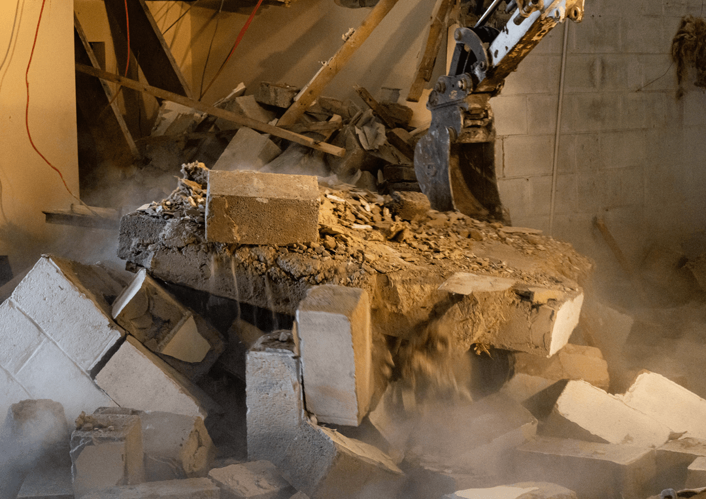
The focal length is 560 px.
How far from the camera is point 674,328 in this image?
5.39 meters

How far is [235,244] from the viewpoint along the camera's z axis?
10.7 ft

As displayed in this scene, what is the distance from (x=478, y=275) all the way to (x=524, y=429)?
86 cm

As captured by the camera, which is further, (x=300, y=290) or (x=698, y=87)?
(x=698, y=87)

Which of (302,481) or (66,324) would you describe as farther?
(66,324)

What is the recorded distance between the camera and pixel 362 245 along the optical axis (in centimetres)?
343

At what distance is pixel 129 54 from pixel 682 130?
22.8 ft

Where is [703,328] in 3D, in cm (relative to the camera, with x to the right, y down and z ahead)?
(333, 76, 536)

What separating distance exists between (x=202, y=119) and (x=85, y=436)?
5.29 m

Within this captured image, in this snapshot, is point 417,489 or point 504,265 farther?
point 504,265

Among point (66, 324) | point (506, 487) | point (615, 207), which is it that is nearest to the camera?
point (506, 487)

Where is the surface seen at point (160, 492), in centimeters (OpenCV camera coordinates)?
(-78, 98, 227)

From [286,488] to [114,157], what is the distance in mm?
5019

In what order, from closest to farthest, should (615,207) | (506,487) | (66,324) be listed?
(506,487) < (66,324) < (615,207)

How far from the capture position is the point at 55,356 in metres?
3.06

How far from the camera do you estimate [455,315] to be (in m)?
3.05

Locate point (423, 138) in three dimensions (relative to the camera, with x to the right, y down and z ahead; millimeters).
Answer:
(576, -905, 4574)

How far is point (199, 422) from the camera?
283 centimetres

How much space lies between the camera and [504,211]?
4.68 metres

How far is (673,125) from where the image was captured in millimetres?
7012

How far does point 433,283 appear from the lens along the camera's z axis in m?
3.14

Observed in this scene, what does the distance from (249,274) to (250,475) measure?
113cm

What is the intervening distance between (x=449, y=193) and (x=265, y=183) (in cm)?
179
